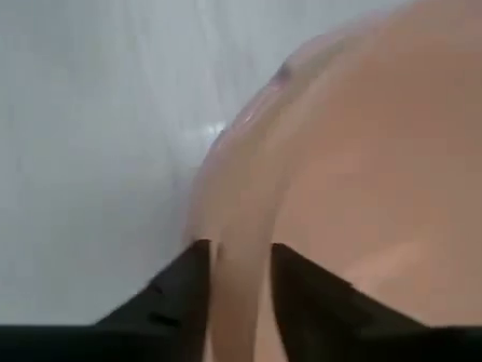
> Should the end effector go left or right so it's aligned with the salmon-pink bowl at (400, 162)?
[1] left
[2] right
[2] right
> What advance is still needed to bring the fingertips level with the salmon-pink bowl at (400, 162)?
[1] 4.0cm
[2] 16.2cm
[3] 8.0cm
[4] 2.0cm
[1] 4.0cm
